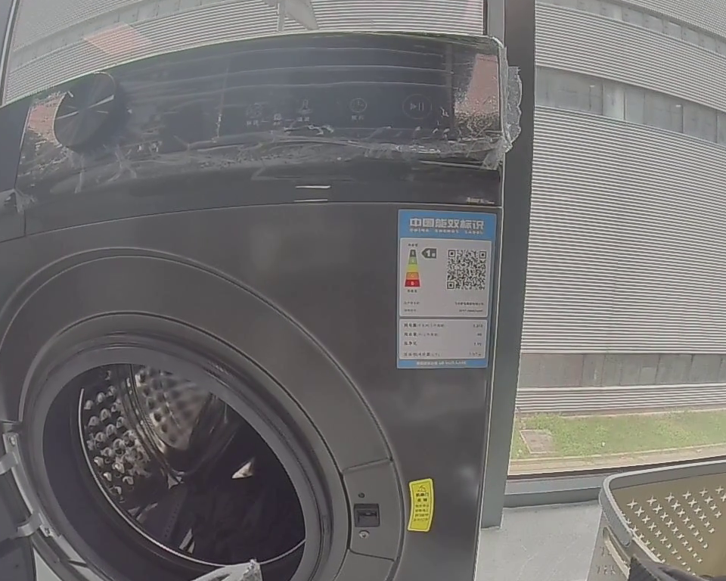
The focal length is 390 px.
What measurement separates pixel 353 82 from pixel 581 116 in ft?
2.61

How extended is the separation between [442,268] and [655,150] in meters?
0.91

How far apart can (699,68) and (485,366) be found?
1135mm

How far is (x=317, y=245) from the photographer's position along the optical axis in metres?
0.27

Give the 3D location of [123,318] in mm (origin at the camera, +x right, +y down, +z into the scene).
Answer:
(-195, 16, 302)

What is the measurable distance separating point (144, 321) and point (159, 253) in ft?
0.20

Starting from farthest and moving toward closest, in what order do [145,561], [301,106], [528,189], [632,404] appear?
[632,404], [528,189], [145,561], [301,106]

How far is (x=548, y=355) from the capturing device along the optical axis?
0.88m

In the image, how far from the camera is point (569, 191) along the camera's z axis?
821mm

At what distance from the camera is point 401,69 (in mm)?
249

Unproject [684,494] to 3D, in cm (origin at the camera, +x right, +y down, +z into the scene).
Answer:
(54.4, 33.1, 46.7)

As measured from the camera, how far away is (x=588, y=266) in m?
0.84

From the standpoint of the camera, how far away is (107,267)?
0.29 m

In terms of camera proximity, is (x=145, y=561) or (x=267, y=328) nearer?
(x=267, y=328)

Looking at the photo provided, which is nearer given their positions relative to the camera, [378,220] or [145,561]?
[378,220]

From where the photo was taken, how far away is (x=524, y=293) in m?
0.76

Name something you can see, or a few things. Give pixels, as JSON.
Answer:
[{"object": "drum", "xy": [181, 483]}]

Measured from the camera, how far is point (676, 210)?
0.80 m
